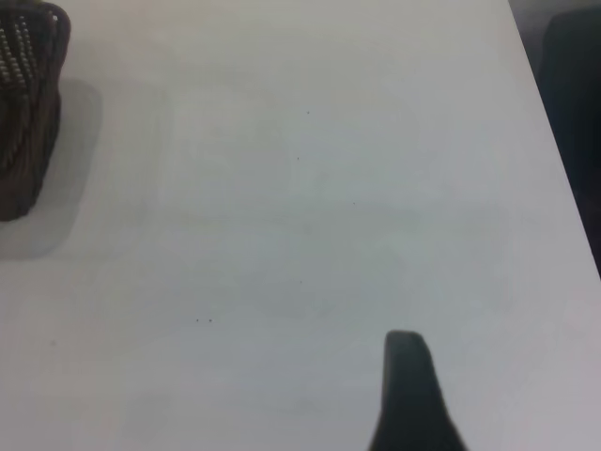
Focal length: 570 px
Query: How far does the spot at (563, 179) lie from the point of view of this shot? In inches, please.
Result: About 20.9 inches from the camera.
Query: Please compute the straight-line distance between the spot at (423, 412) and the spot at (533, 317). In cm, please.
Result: Roughly 40.6 centimetres.
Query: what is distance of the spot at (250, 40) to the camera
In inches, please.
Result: Estimated at 23.8 inches.
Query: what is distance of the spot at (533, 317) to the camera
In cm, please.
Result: Somewhere near 46.0 centimetres.
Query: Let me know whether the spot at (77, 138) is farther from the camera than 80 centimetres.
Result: no
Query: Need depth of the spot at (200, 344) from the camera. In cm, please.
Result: That's 43.4 centimetres.
